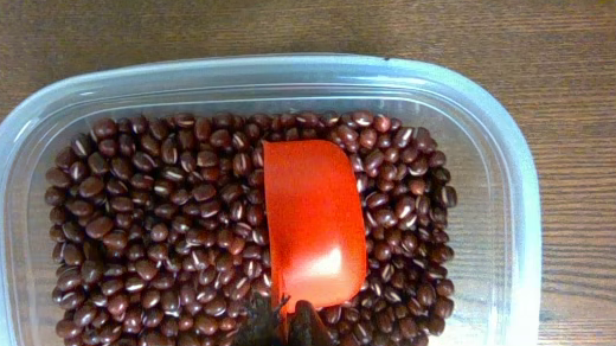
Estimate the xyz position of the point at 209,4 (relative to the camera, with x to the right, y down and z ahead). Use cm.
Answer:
(-4.6, -7.8, 17.6)

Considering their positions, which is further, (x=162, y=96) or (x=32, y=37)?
(x=32, y=37)

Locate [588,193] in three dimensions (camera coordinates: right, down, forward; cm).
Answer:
(13.1, 1.0, 18.5)

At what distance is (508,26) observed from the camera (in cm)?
18.0

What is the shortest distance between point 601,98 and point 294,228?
0.536ft

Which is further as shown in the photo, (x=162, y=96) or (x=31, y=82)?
(x=31, y=82)

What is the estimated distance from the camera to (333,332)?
5.45 inches

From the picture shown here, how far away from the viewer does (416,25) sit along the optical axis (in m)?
0.179

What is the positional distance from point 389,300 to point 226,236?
0.211ft

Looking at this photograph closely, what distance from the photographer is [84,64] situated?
17.6cm

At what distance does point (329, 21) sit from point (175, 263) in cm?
12.5

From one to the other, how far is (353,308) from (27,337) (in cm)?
10.6

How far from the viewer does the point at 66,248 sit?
0.393 feet

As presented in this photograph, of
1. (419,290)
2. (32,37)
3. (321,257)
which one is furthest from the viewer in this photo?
(32,37)

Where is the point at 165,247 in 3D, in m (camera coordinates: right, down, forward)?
(-0.048, 0.025, 0.125)

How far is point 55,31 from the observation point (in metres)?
0.175

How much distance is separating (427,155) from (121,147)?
0.105 m

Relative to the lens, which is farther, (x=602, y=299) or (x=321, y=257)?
(x=602, y=299)

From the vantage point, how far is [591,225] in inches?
7.31

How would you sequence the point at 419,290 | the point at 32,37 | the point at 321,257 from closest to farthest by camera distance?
the point at 321,257 → the point at 419,290 → the point at 32,37

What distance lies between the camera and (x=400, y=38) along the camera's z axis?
0.587 ft

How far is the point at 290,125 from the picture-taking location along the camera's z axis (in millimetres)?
131

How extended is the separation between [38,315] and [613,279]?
240 millimetres
